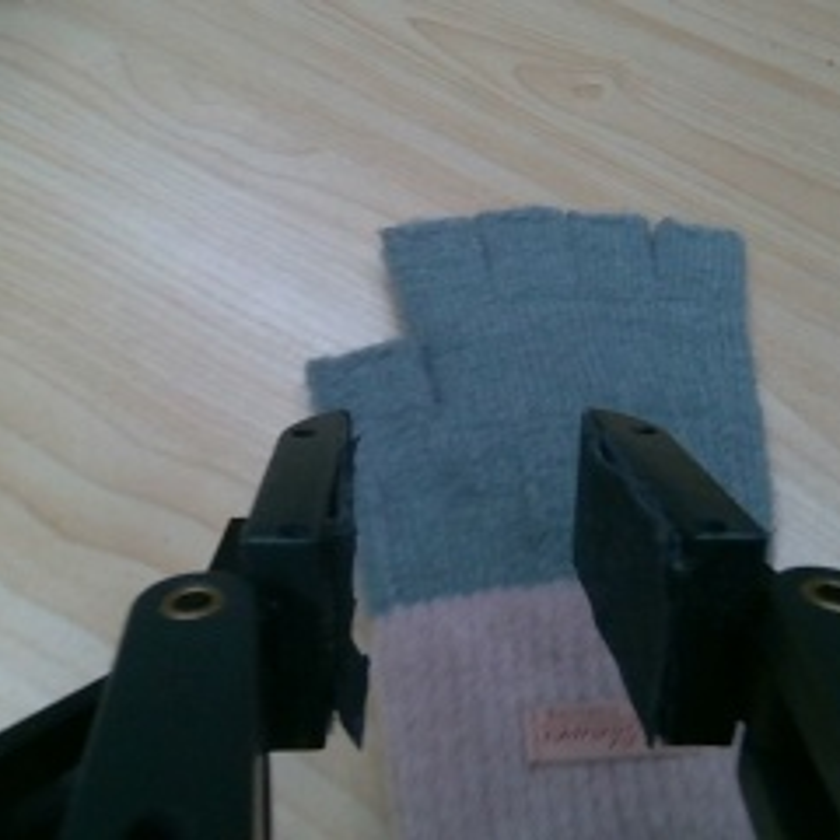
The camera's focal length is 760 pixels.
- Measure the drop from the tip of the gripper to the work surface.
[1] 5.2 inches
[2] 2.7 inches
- [2] 2.7 inches
